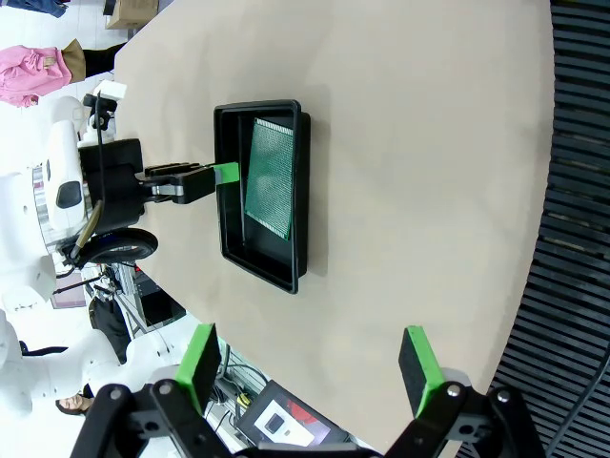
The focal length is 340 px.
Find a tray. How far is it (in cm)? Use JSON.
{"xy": [304, 191], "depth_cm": 32.4}
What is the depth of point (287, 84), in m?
0.318
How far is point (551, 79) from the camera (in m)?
0.155
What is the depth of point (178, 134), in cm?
51.4
